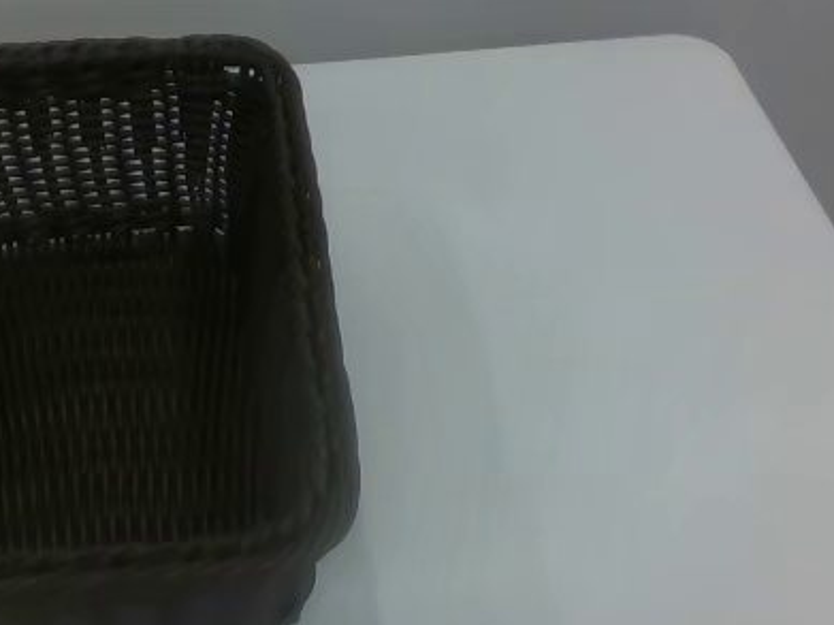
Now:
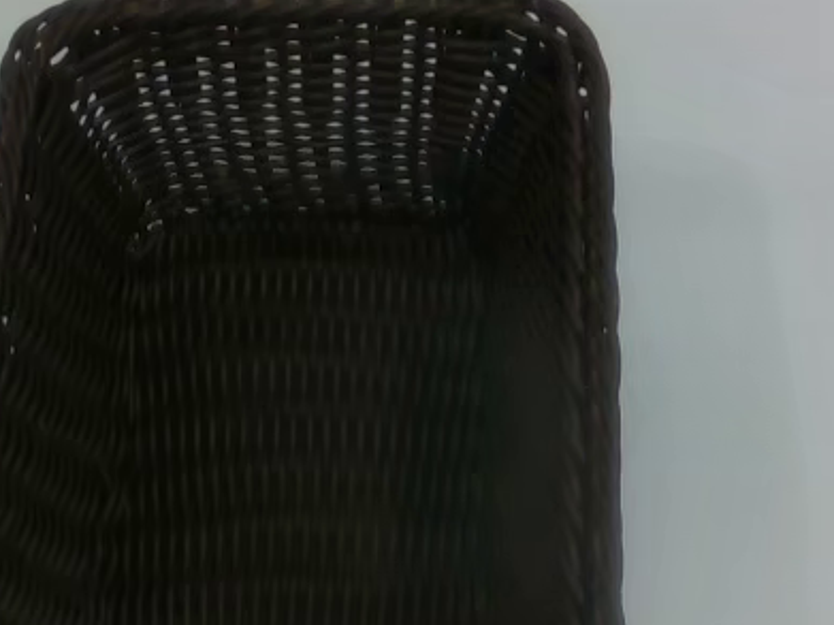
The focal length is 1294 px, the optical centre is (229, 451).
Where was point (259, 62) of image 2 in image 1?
[44, 107]
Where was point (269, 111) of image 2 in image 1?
[57, 151]
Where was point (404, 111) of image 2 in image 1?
[160, 142]
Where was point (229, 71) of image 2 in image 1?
[22, 118]
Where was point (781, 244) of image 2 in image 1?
[460, 235]
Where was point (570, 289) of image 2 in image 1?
[285, 197]
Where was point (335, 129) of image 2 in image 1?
[109, 162]
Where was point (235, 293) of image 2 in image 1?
[42, 291]
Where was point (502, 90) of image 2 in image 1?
[229, 114]
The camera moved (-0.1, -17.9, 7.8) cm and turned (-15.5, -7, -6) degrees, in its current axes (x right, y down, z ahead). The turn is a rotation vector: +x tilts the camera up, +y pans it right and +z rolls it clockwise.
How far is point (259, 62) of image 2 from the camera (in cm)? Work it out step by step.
Same point in image 1: (44, 107)
Lens distortion: small
Without the rotation = (44, 107) rotated by (15.5, 7, 6) degrees = (252, -314)
Disparity in y = -314 − 62 = -376 px
Pixels from centre = -314 − 451 = -765 px
Depth = (focal length × move down − pixels from centre × move ahead) ÷ disparity = (1294 × (-17.9) − (-765) × 7.8) ÷ (-376) = (-23162.6 − (-5967)) ÷ (-376) = -17195.6 ÷ (-376) = 45.7 cm
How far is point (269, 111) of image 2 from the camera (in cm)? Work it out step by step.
Same point in image 1: (57, 151)
Lens distortion: small
Without the rotation = (57, 151) rotated by (15.5, 7, 6) degrees = (262, -259)
Disparity in y = -259 − 111 = -370 px
Pixels from centre = -259 − 451 = -710 px
Depth = (focal length × move down − pixels from centre × move ahead) ÷ disparity = (1294 × (-17.9) − (-710) × 7.8) ÷ (-370) = (-23162.6 − (-5538)) ÷ (-370) = -17624.6 ÷ (-370) = 47.6 cm
